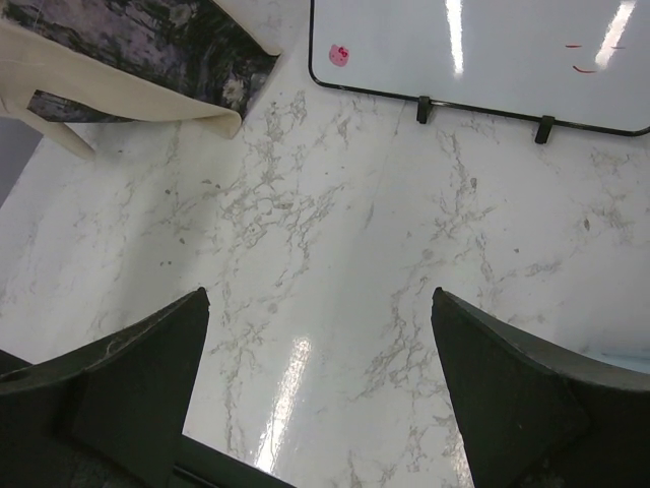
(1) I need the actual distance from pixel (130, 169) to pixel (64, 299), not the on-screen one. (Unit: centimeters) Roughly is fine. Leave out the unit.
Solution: 21
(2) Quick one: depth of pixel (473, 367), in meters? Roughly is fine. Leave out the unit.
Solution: 0.11
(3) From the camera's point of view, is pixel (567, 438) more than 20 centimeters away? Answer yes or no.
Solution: No.
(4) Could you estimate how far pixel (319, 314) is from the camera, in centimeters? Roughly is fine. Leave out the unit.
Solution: 47
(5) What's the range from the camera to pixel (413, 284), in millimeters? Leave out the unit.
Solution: 453
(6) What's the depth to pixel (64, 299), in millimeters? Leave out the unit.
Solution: 552
